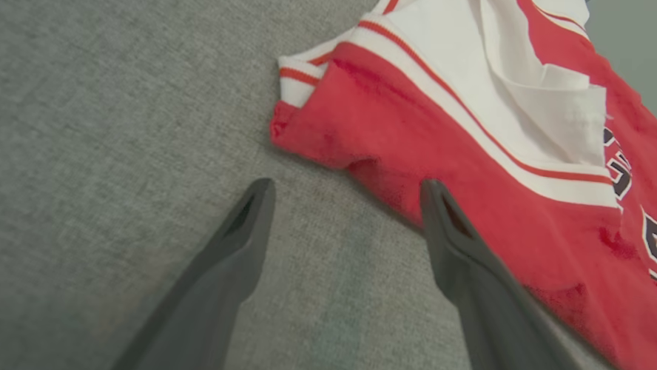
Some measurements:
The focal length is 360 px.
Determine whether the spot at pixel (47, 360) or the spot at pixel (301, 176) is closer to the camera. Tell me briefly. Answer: the spot at pixel (47, 360)
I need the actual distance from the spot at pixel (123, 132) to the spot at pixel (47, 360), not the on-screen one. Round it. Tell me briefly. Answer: About 5 cm apart.
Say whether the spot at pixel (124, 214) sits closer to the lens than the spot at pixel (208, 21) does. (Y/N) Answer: Y.
